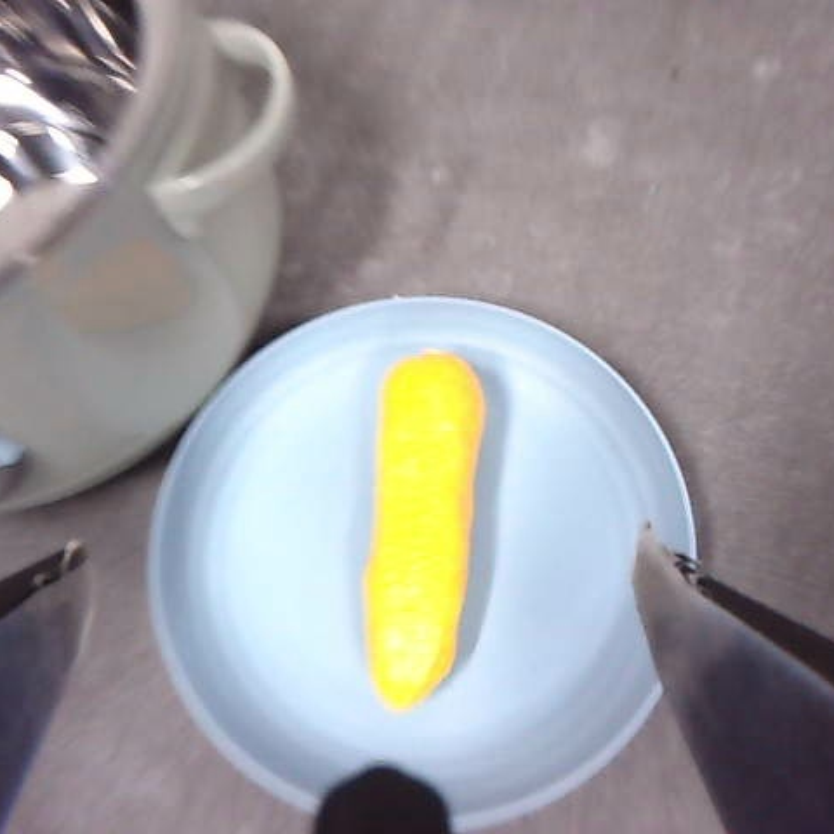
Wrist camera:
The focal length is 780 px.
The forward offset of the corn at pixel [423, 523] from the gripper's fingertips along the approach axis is 0.13 meters.
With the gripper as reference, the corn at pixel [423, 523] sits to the right.
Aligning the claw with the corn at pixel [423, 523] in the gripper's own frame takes 0.02 meters right and 0.06 meters down.
